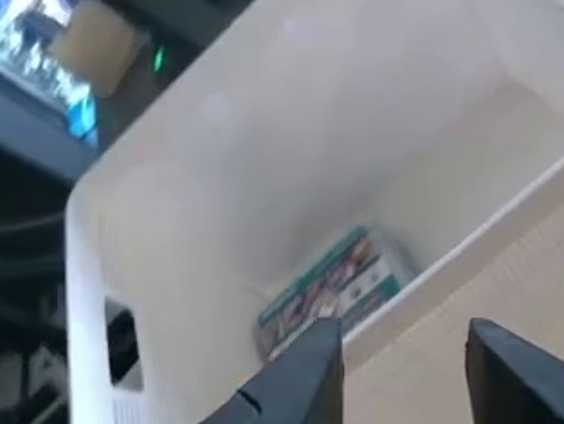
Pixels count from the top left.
depth reading for the spot at pixel [406, 145]: 534 millimeters
the spot at pixel [384, 35] z-depth: 463 millimeters
the spot at pixel [409, 237] camera depth: 514 millimeters
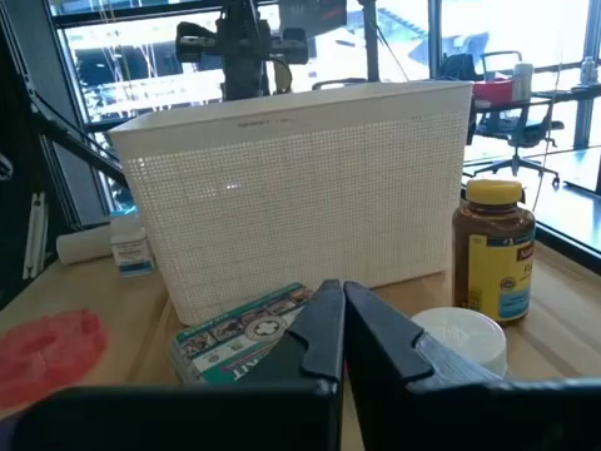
depth reading for the spot at pixel [0, 88]: 644 millimeters
the spot at pixel [107, 28] z-depth: 3076 millimeters
the spot at pixel [366, 306] camera depth: 87 millimeters
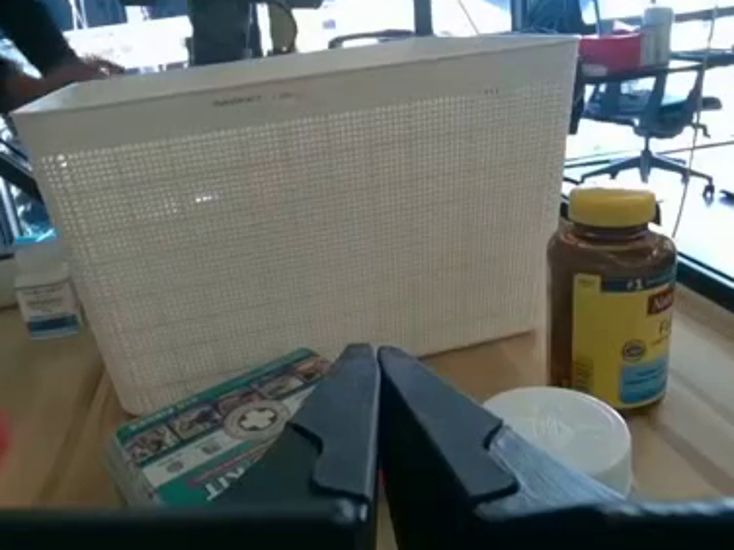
depth reading for the spot at pixel [586, 123]: 3801 millimeters
the spot at pixel [551, 145] z-depth: 432 millimeters
the spot at pixel [34, 162] camera depth: 348 millimeters
